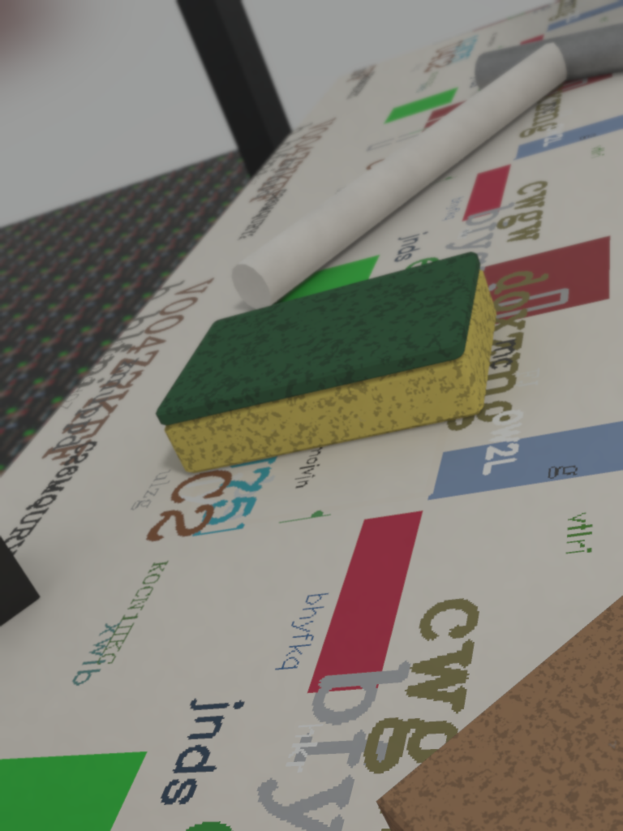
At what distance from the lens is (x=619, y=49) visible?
1.867ft

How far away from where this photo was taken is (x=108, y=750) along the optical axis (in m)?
0.24

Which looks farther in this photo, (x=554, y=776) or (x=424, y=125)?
(x=424, y=125)

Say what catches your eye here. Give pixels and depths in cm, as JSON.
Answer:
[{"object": "sponge", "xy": [336, 367], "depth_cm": 31.8}]

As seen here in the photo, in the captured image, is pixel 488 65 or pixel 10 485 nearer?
pixel 10 485

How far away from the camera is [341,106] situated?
804mm

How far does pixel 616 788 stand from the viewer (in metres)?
0.13

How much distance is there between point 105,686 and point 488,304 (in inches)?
7.40

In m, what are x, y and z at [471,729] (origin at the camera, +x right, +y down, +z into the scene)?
(0.024, 0.047, 0.148)

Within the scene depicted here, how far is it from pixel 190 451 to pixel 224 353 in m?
0.04

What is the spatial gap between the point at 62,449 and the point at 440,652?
23.3 cm

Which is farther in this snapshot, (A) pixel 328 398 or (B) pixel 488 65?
(B) pixel 488 65

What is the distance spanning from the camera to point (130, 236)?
4.29 meters

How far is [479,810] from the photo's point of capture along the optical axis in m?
0.14

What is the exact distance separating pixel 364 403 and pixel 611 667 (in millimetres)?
179

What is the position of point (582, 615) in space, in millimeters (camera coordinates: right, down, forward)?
(62, 45, 224)

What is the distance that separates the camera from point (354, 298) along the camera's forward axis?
0.36 metres

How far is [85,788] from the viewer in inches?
9.33
